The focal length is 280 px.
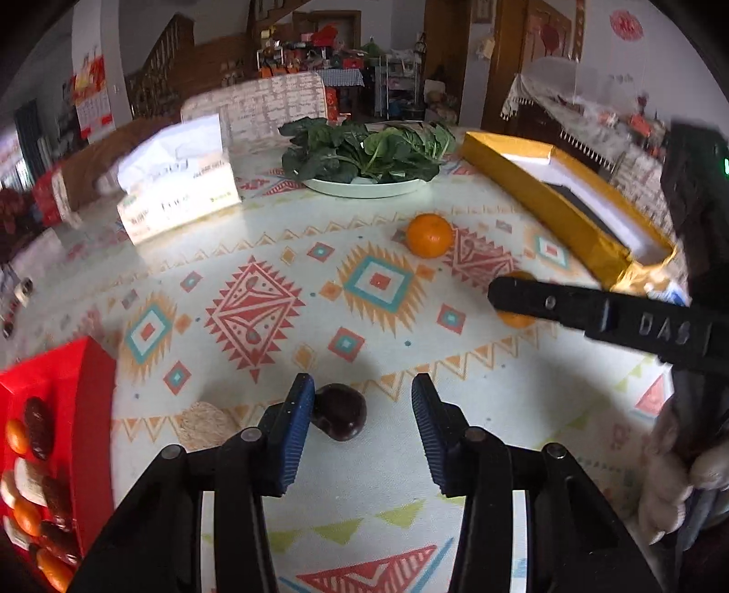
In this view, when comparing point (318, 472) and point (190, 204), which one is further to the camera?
point (190, 204)

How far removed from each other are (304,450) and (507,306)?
0.124m

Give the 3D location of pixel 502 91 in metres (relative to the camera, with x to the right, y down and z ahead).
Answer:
(1.233, -1.906, 1.698)

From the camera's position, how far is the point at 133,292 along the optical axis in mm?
193

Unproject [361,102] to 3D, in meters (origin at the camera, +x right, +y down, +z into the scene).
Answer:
(-0.020, -2.779, 3.064)

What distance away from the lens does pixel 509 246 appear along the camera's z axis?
0.761 ft

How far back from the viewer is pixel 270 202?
0.275 metres

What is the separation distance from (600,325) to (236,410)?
0.171 meters

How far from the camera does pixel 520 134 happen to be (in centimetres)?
126.2

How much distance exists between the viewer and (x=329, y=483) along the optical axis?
0.115 m

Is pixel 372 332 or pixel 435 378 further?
pixel 372 332

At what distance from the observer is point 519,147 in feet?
1.241

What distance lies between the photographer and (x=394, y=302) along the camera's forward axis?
0.188 metres

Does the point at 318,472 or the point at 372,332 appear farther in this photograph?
the point at 372,332

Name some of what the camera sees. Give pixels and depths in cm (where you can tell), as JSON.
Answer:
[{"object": "red tray", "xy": [94, 379]}, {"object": "tabletop", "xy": [283, 247], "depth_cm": 22.5}, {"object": "dark fruit", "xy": [340, 418], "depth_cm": 11.8}]

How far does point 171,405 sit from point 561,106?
1728mm

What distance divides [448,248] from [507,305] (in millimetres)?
90

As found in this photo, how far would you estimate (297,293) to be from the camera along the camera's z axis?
0.192m
